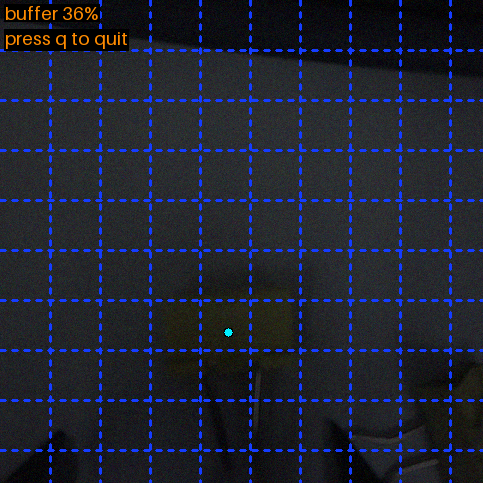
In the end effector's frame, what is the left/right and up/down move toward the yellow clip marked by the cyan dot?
0.5 cm right and 1.0 cm up

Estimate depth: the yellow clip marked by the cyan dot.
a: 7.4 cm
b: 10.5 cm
b

